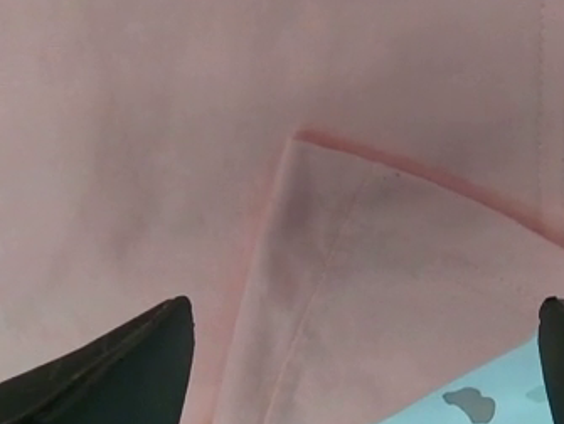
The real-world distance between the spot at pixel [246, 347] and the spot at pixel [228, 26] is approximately 9.7 centimetres.
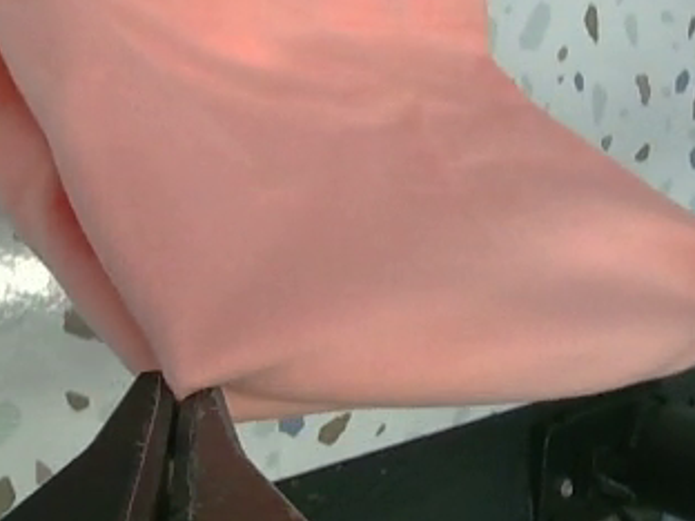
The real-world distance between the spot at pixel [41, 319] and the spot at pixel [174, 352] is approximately 16.2 centimetres.
